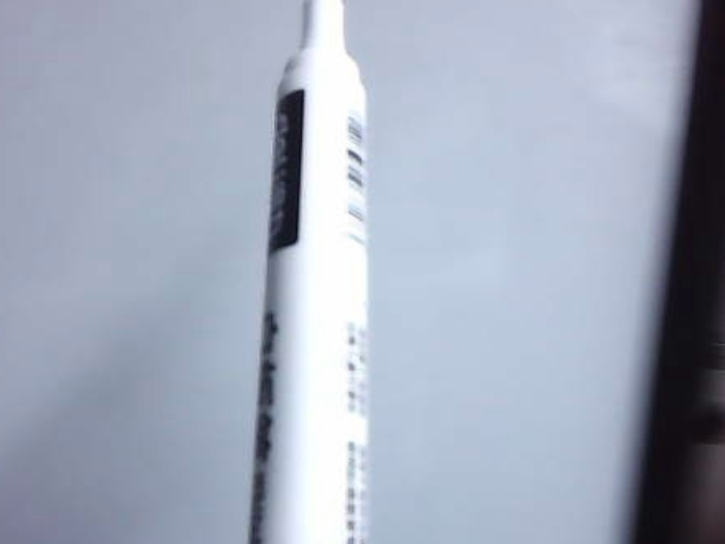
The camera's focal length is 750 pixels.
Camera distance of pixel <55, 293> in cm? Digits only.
47.0
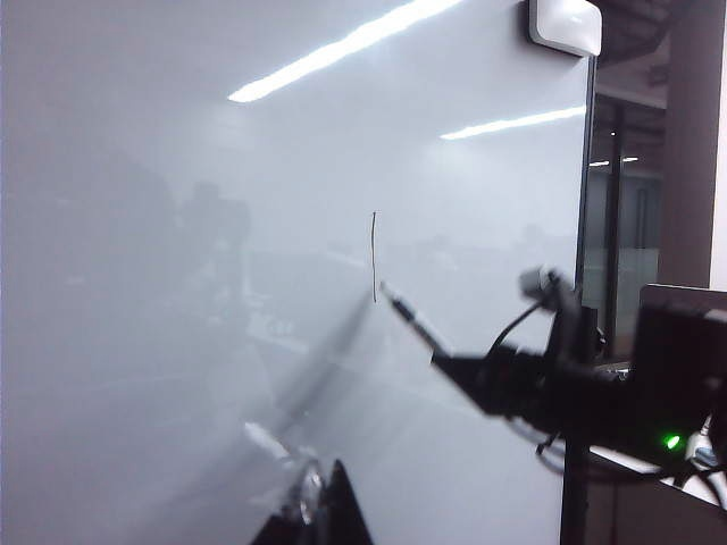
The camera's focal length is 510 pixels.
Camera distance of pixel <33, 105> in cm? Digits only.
37.7
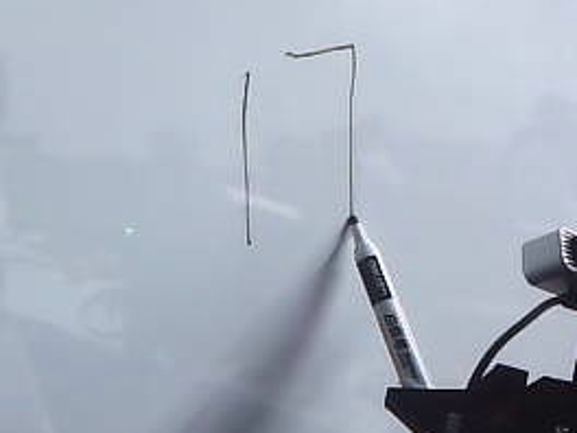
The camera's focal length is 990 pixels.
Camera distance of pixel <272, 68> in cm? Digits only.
58.2
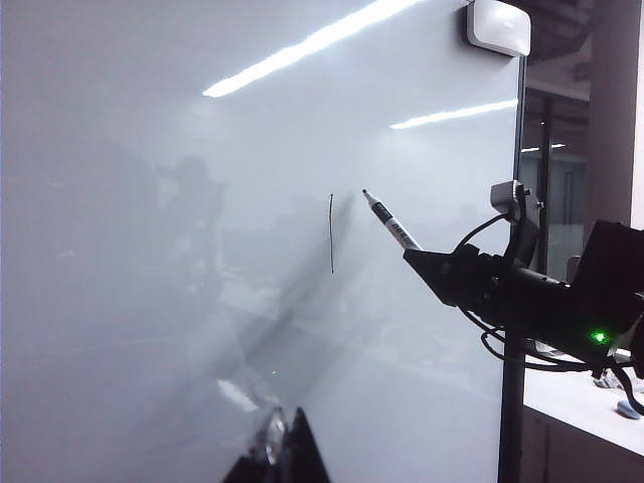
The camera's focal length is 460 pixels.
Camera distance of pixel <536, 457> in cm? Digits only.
157.6
